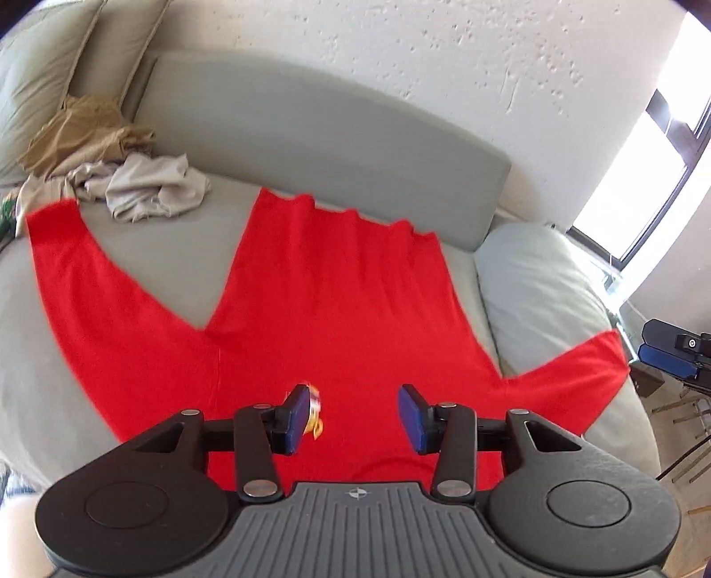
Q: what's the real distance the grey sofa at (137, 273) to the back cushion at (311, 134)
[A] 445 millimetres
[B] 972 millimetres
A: [A]
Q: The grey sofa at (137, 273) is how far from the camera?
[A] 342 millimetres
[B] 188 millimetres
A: [A]
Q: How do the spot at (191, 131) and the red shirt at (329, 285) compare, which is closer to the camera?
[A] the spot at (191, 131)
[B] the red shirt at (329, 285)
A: [B]
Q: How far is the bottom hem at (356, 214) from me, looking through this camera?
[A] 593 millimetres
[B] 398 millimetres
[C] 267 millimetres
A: [A]
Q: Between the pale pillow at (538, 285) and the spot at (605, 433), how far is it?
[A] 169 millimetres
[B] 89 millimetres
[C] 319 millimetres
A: [C]
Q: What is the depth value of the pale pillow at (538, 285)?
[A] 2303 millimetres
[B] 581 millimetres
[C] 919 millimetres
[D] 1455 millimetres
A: [B]
